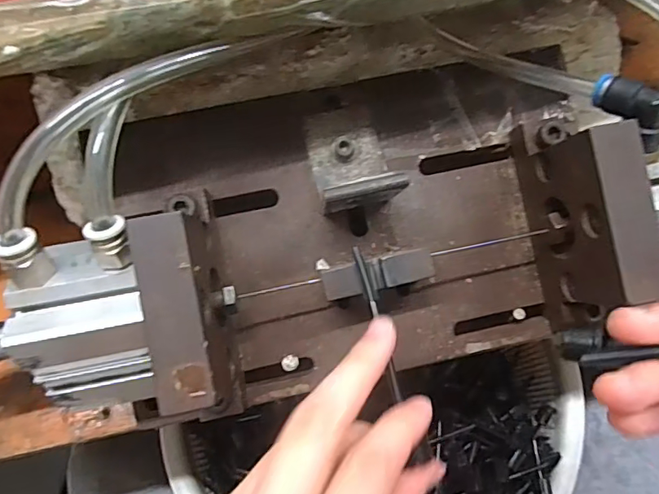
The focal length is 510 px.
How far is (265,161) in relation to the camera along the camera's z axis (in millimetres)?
256

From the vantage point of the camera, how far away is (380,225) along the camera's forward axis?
255mm

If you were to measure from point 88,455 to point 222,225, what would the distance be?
11.97 inches

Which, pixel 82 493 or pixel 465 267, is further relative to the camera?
pixel 82 493

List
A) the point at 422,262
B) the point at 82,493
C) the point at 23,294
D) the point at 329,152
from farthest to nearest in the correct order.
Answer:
the point at 82,493
the point at 329,152
the point at 422,262
the point at 23,294

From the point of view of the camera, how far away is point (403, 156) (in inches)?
10.12

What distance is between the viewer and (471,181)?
0.257 meters

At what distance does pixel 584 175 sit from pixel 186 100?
19.4 cm

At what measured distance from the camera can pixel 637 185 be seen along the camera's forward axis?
0.622 ft

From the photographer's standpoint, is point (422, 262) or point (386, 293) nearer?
point (422, 262)

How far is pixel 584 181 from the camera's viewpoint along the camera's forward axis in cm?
19.9

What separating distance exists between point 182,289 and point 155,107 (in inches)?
5.07

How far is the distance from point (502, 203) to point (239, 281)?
0.138 metres

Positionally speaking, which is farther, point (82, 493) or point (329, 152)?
point (82, 493)

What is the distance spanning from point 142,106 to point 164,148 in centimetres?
3.9

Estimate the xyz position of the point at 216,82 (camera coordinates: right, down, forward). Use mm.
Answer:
(-58, -86, 270)

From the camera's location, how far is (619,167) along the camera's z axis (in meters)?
0.189

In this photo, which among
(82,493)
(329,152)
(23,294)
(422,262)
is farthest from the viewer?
(82,493)

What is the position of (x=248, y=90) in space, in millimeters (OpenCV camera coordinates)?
(-42, -82, 271)

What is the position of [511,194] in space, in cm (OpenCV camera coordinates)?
(9.4, -2.7, 25.8)

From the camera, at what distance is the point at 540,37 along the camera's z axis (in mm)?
279

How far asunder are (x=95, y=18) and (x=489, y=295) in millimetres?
206

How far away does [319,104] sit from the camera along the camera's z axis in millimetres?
257
